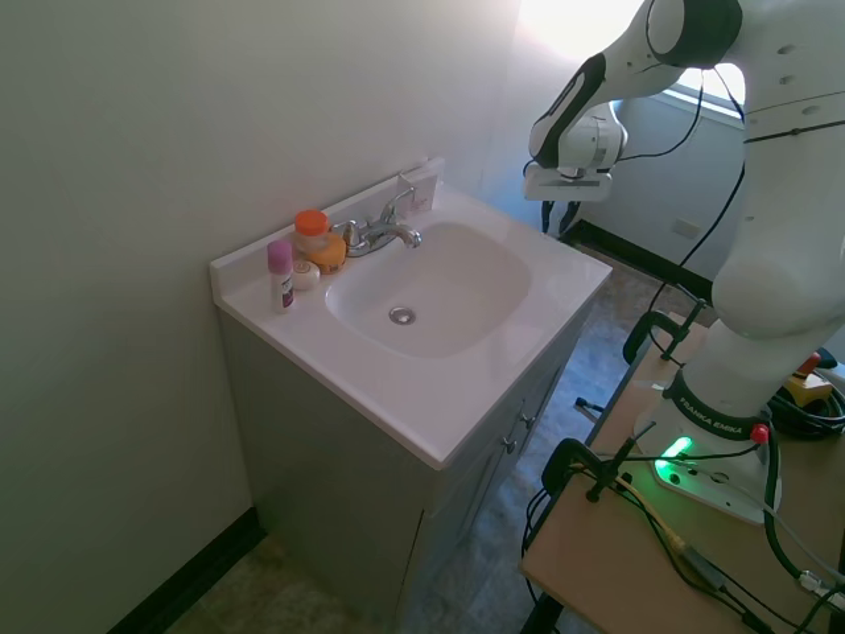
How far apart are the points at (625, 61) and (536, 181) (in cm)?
37.6
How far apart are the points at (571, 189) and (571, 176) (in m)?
0.042
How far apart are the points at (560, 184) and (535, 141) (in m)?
0.199
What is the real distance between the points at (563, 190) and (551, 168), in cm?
18.1
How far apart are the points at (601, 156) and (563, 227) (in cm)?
27.6
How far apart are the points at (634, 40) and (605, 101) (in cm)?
9.9
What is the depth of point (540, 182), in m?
1.147
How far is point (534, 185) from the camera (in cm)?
114.8
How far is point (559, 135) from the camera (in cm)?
92.7
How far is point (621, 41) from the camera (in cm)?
78.4
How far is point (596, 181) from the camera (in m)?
1.152
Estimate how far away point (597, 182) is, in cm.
115.5
